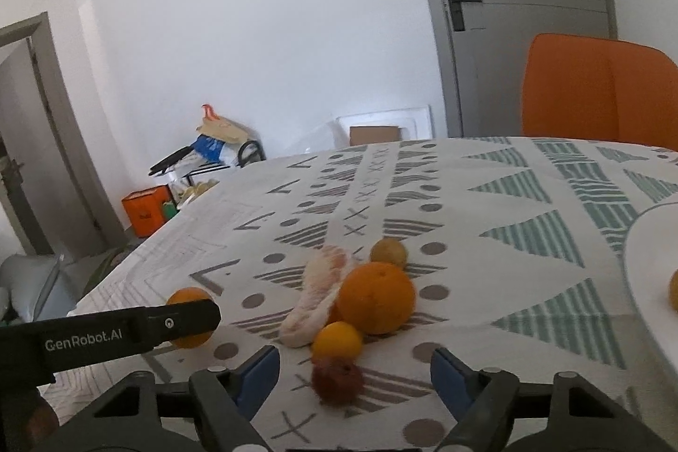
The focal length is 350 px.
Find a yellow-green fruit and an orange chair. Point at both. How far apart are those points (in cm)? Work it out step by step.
Yellow-green fruit: pixel (389, 252), depth ≈ 23.1 cm
Orange chair: pixel (611, 92), depth ≈ 51.8 cm
Gap in the image plane ≈ 62.8 cm
Depth gap = 51.8 - 23.1 = 28.7 cm
Straight-line distance = √(gap in the image plane² + depth gap²) = √(62.8² + 28.7²) = 69.0 cm
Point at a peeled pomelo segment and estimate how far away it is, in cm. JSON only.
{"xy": [318, 297], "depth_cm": 21.5}
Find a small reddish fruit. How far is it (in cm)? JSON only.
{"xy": [337, 380], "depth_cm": 15.8}
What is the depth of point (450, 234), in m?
0.259
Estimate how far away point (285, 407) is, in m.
0.170
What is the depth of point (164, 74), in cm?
167.1
